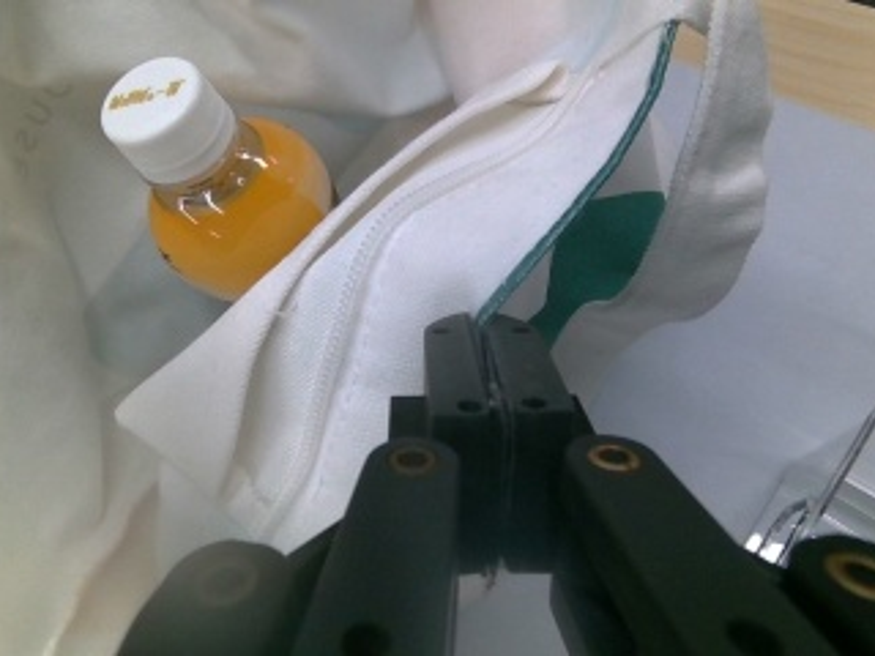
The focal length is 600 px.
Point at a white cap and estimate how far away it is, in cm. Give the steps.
Location: (168, 116)
Edges: (129, 75), (209, 168)
Size in the image = √((209 − 129)² + (168 − 75)²) = 123 px
Actual size ≈ 3.1 cm
Depth = focal length × actual size ÷ size in the image = 600 × 3.1 ÷ 123 = 15.1 cm
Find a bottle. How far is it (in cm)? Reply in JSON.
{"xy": [233, 170], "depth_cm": 16.6}
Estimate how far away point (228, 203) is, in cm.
17.0
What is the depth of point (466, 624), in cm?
23.4
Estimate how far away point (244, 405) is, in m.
0.114
